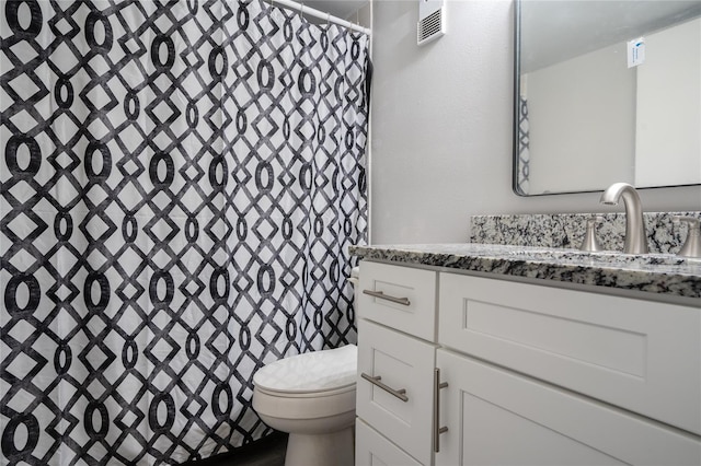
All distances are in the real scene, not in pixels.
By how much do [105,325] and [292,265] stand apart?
0.74m

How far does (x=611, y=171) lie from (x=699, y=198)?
22 centimetres

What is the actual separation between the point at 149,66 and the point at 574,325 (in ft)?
5.24

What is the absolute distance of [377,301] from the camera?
107 centimetres

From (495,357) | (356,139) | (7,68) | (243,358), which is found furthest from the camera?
(356,139)

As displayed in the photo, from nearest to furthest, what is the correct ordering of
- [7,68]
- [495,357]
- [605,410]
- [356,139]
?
[605,410], [495,357], [7,68], [356,139]

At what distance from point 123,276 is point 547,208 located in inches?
58.3

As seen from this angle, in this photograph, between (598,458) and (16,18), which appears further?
(16,18)

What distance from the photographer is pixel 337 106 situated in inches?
77.8

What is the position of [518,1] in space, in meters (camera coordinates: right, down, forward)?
(0.58, -0.80, 1.40)

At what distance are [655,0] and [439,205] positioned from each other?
91 centimetres

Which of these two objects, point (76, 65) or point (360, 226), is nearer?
point (76, 65)

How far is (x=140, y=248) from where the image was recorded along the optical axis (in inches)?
58.6

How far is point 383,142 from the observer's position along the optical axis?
2.03 m

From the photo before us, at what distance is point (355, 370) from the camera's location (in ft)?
4.85

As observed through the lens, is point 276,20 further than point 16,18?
Yes

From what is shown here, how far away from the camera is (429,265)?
0.90m

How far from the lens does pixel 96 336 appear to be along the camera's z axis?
1.42 metres

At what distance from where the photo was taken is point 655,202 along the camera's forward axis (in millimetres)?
1077

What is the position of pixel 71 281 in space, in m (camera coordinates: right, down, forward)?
(-0.95, 0.17, 1.38)

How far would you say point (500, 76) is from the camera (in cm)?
147

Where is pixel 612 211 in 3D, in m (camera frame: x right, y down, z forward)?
(0.74, -0.06, 1.15)

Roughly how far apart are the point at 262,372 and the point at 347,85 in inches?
54.5
